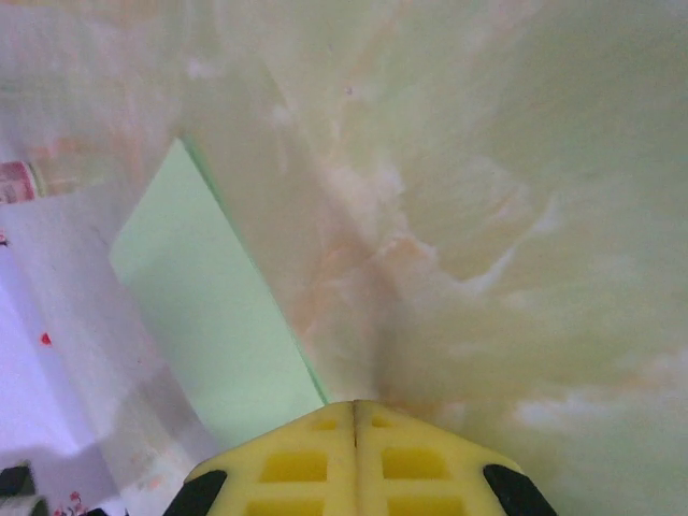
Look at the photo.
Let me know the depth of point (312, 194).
roughly 9.0 cm

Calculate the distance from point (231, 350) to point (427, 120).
roughly 11.2 cm

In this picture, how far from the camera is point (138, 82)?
roughly 13.2 cm

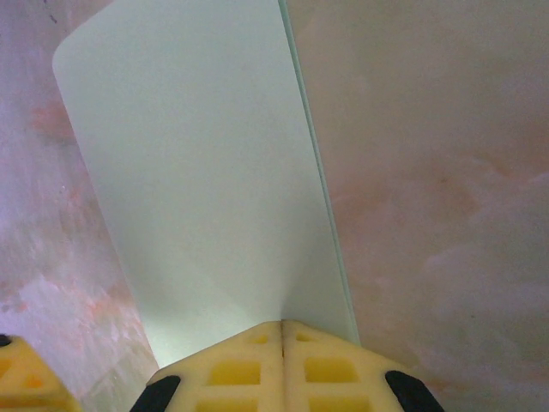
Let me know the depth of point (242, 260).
roughly 9.8 cm

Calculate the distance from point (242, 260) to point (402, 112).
roughly 6.0 cm

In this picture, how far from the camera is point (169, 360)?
roughly 14.5 cm

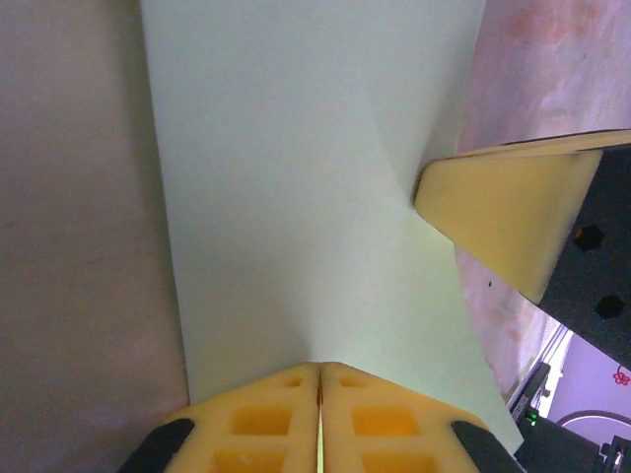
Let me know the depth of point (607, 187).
roughly 7.8 cm

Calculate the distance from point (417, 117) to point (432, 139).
roughly 1.1 cm

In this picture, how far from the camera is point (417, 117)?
roughly 10.0 cm

